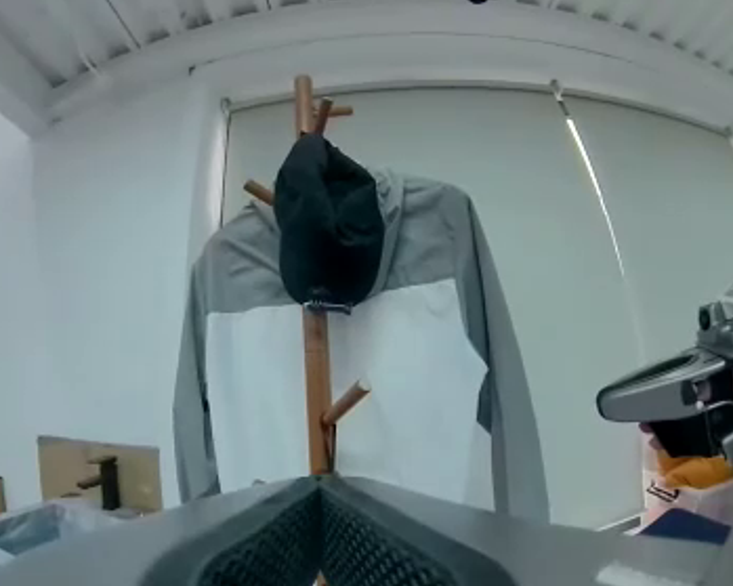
- depth check: the spot at (x=236, y=393) beyond the spot at (x=145, y=448)? Yes or no?
- No.
- depth check: the spot at (x=82, y=196) beyond the spot at (x=452, y=364)? Yes or no?
- Yes.
- depth check: the spot at (x=206, y=179) beyond the spot at (x=208, y=257)? Yes or no?
- Yes.
- Could you tell me how far apart the spot at (x=145, y=448) and the spot at (x=236, y=393) really are? Reply in plain English.
- Around 71.8 centimeters, point to point.
- Report the depth value at the spot at (x=227, y=358). Reply in plain English.
- It's 44.6 centimeters away.
- In three-dimensional space, how far apart are the spot at (x=206, y=179) and the spot at (x=227, y=358)? Reply in plain English.
- Close to 105.6 centimeters.
